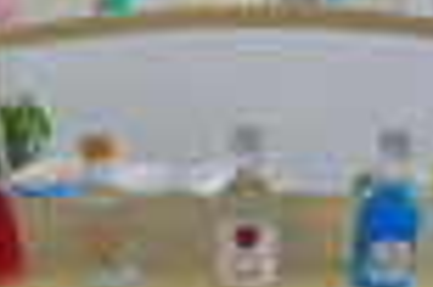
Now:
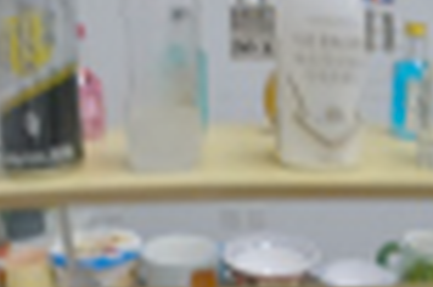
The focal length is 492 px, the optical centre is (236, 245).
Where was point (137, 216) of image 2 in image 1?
hidden
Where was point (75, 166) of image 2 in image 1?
out of view
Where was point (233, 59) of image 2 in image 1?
hidden
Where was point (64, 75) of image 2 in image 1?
out of view
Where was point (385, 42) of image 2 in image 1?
out of view
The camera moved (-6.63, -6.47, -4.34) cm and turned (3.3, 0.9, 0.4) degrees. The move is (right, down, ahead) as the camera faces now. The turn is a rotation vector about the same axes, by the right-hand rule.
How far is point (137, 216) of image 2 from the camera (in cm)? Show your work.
In image 1: hidden, so can't triangulate
Depth ≈ 222.9 cm
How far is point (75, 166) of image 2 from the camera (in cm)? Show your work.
In image 1: out of view, so can't triangulate
Depth ≈ 29.4 cm
